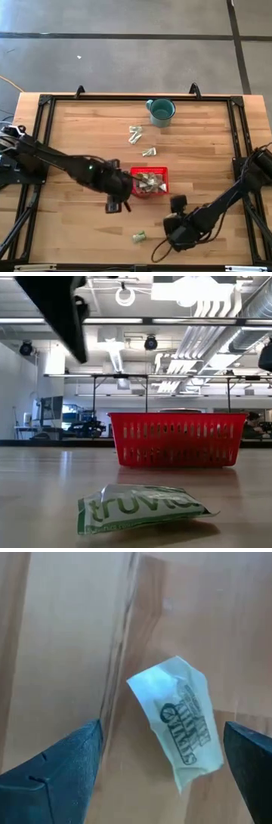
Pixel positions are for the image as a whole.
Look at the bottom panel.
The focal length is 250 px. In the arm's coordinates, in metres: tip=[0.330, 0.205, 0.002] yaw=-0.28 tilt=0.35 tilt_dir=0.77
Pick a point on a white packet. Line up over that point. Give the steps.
White packet: pixel (180, 727)
Spot straight below the gripper: (165, 731)
Offset right in the image ≈ 0.006 m
Offset up in the image ≈ 0.002 m
Image right, in the arm's axes = (cos(yaw), sin(yaw)) = (cos(-0.28), sin(-0.28)) = (0.961, -0.276)
Image up, in the arm's axes = (-sin(yaw), cos(yaw)) = (0.276, 0.961)
Move = offset right × image right + offset up × image up = 0.006 × (0.961, -0.276) + 0.002 × (0.276, 0.961) = (0.006, 0.000) m
Target = tip + move = (0.330, 0.205) + (0.006, 0.000) = (0.336, 0.205) m
Distance to move = √(0.006² + 0.000²) = 0.006 m
Lined up before moving (within 0.02 m)? 0.006 < 0.02, so yes
